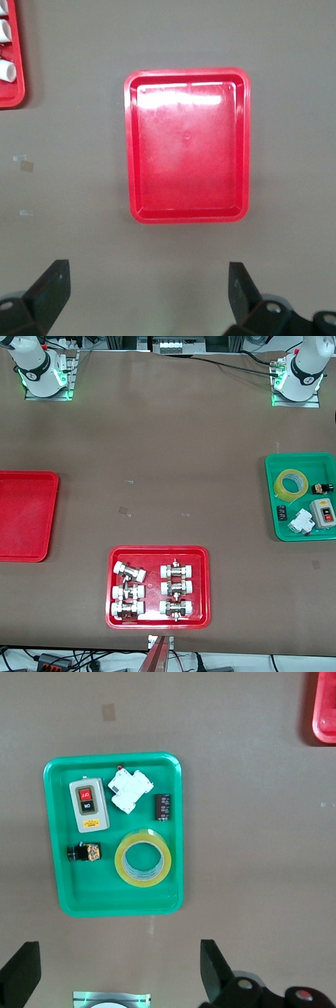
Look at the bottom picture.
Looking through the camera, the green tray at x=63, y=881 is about 22.3 in away.
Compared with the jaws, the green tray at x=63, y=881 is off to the left.
